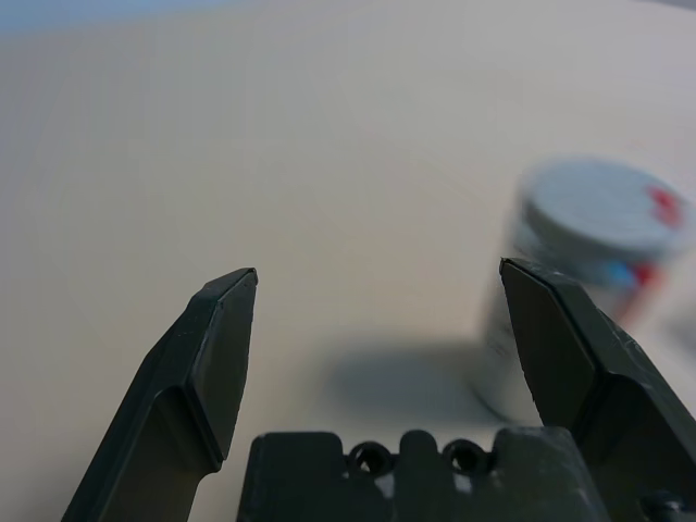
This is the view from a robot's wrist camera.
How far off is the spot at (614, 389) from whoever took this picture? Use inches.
2.9
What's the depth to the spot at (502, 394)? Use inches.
7.7
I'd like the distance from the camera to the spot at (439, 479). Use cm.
5.7
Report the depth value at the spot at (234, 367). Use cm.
9.9
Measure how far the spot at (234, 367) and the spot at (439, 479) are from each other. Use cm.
5.7
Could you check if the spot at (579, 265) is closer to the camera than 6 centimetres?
No.
